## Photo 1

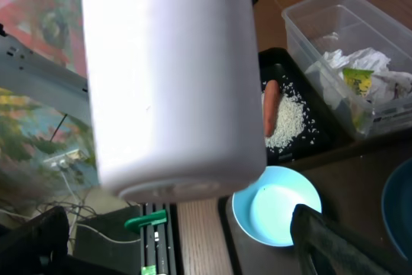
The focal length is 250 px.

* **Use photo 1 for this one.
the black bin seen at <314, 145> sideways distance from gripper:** Right 9.6 inches.
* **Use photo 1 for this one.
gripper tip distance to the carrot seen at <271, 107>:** 17.5 inches.
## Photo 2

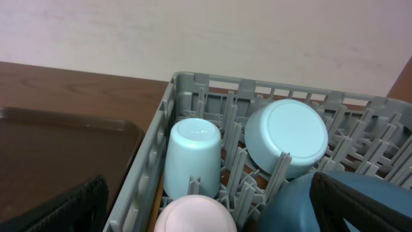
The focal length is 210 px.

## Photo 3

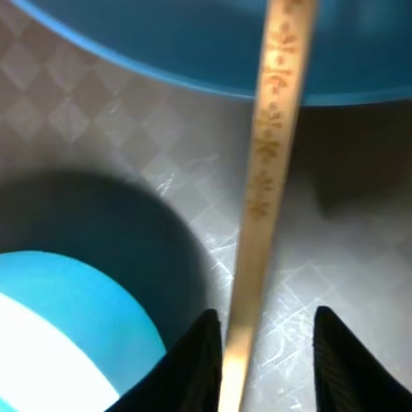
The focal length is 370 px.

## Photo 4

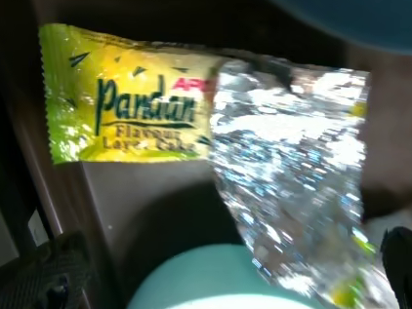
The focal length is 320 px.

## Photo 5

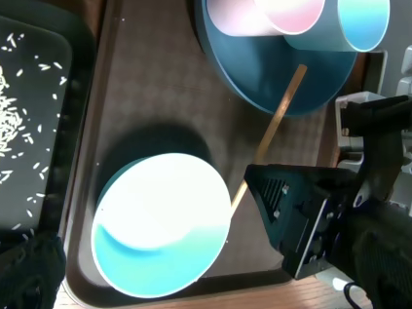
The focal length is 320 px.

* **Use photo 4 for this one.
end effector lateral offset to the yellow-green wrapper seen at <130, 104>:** Left 1.6 inches.
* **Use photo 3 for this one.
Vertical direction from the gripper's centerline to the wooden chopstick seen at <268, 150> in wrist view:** Up.
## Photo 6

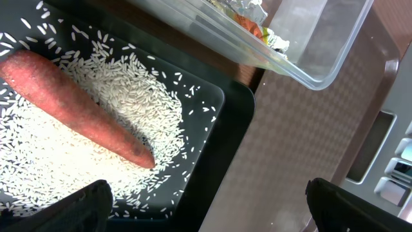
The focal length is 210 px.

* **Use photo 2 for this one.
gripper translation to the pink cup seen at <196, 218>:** Left 0.2 inches, down 2.2 inches, forward 1.2 inches.
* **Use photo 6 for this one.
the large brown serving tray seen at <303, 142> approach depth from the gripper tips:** 7.9 inches.
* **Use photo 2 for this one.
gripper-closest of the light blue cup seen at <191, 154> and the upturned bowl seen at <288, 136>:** The light blue cup.
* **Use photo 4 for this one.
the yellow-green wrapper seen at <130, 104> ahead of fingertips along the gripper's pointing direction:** 1.9 inches.
